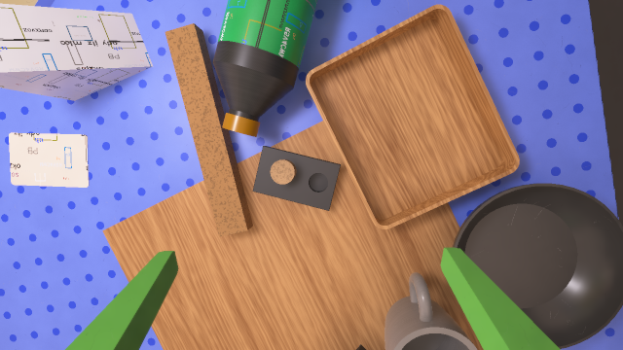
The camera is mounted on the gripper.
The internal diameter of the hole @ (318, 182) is 1.8 centimetres.
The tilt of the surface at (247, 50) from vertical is 89°.
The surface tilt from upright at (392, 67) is 90°.
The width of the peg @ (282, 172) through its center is 2.2 centimetres.
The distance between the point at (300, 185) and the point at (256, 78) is 10.5 centimetres.
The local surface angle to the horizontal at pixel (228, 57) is 23°.
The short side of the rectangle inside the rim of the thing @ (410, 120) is 12.4 centimetres.
